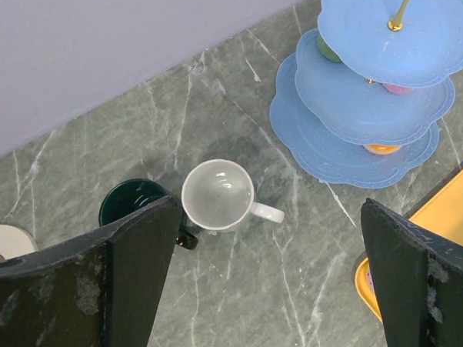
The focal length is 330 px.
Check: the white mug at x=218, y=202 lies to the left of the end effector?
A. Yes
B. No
A
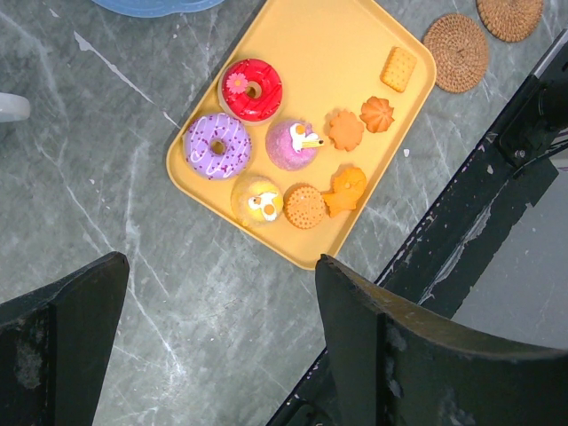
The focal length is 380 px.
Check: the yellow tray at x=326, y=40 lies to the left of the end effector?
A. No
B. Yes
A
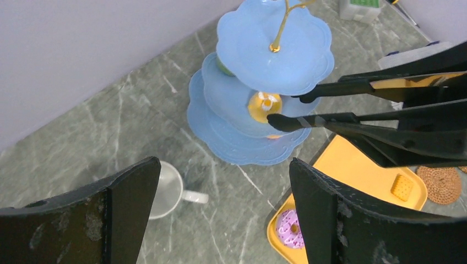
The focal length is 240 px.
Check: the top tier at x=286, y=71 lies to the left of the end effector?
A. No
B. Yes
A
